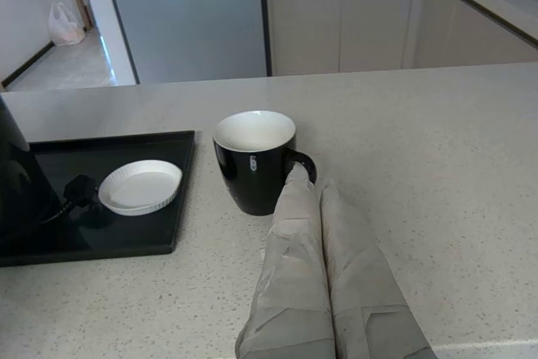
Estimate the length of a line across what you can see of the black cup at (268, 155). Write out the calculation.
Real span ~ 7.8 cm
Edges: (224, 178), (295, 142)
Span in the image = sqrt((295 - 224)**2 + (178 - 142)**2) = 80 px
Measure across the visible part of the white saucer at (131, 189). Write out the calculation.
Real span ~ 9.1 cm
Edges: (98, 196), (180, 180)
Span in the image = sqrt((180 - 98)**2 + (196 - 180)**2) = 84 px
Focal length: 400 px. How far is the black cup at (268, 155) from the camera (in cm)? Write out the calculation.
Distance = focal length * real span / span in the image = 400 * 7.8 / 80 = 39.0 cm
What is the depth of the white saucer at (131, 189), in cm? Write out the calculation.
Distance = focal length * real span / span in the image = 400 * 9.1 / 84 = 43.3 cm
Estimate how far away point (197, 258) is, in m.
0.378
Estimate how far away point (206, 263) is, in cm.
37.2
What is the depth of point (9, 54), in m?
3.157
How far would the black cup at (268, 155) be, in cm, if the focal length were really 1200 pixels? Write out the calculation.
Distance = focal length * real span / span in the image = 1200 * 7.8 / 80 = 117.0 cm
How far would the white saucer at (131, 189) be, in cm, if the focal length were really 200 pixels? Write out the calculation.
Distance = focal length * real span / span in the image = 200 * 9.1 / 84 = 21.7 cm
